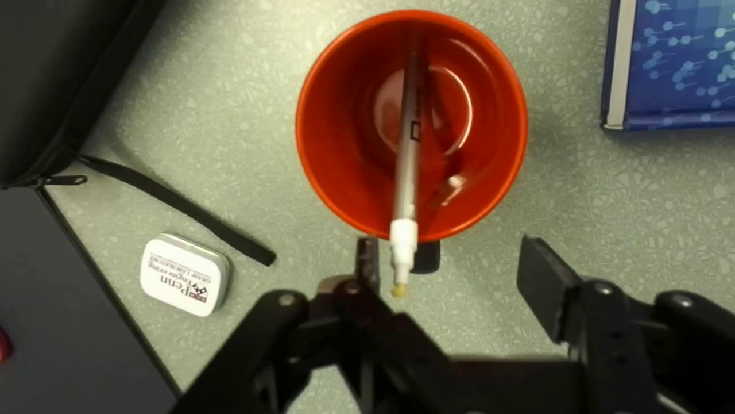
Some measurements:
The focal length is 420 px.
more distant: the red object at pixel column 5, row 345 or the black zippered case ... red object
